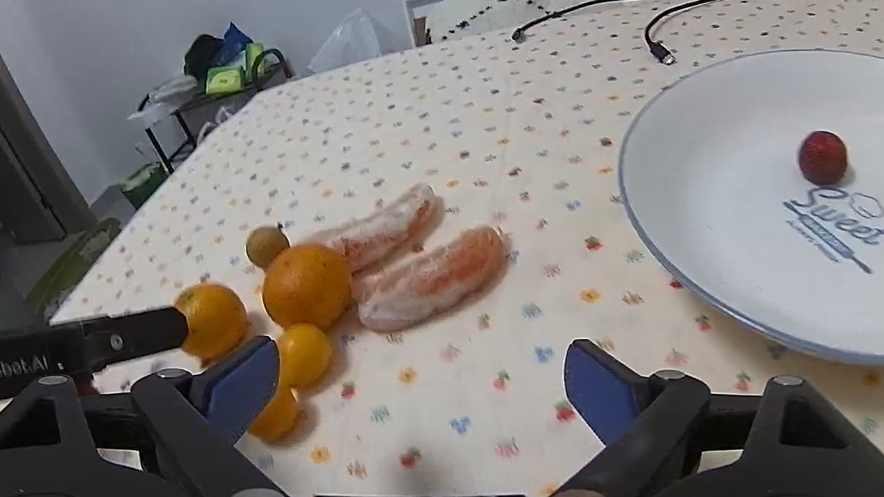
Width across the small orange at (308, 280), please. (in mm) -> 39 mm.
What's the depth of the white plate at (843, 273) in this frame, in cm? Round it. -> 16 cm.
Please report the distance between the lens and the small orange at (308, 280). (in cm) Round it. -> 23 cm.
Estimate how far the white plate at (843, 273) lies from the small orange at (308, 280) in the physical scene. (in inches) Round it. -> 9 in.
